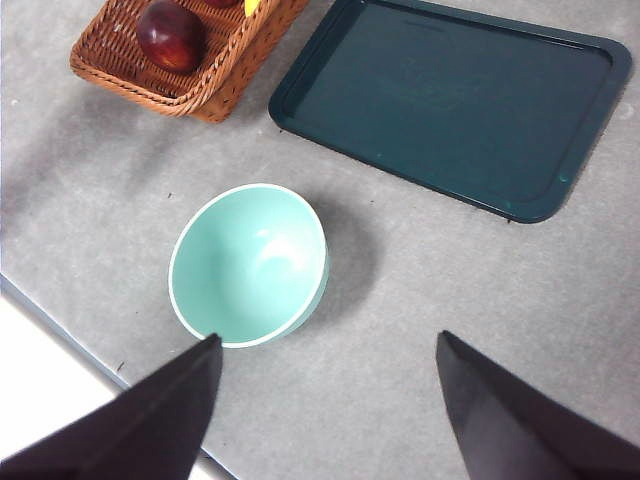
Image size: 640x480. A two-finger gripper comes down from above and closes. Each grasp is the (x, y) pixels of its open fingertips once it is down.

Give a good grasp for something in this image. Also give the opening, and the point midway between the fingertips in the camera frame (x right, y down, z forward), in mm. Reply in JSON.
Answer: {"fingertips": [[274, 238], [305, 192]], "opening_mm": 44, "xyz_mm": [-30, -18, 353]}

